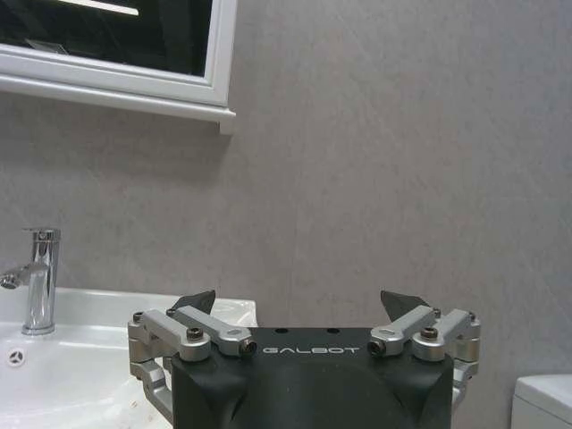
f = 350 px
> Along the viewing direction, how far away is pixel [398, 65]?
Depth: 81.7 cm.
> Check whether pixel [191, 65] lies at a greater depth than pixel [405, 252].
no
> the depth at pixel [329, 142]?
It's roughly 79.2 cm from the lens.
